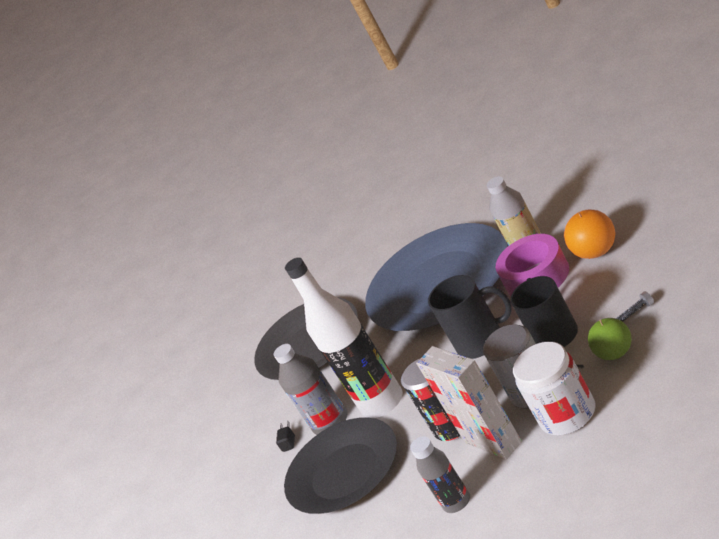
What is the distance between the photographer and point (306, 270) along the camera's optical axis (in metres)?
2.17

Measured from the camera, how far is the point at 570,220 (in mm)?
2341

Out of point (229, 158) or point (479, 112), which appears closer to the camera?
point (479, 112)

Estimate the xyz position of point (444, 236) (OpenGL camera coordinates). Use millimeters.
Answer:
(151, 58, -2579)

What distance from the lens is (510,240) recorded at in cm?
243.4

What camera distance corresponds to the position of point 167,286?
2.93m

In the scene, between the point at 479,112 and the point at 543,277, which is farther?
the point at 479,112

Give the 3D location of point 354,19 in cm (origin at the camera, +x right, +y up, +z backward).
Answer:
(-1.2, 60.3, -349.7)

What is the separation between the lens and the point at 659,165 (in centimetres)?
246.6

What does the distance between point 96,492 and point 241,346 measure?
14.56 inches

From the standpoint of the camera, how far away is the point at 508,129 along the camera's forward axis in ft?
9.13

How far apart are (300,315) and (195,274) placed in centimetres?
39.6

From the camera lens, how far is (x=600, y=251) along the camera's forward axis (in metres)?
2.32

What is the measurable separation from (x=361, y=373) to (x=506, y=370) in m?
0.26

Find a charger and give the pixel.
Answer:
(285, 438)

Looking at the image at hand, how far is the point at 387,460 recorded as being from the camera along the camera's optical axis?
2.19 m

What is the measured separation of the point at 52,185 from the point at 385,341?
142.7 centimetres

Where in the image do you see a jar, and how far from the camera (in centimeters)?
(553, 388), 202.0 centimeters

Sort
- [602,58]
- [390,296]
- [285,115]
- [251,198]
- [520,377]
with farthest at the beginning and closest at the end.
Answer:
[285,115] → [251,198] → [602,58] → [390,296] → [520,377]
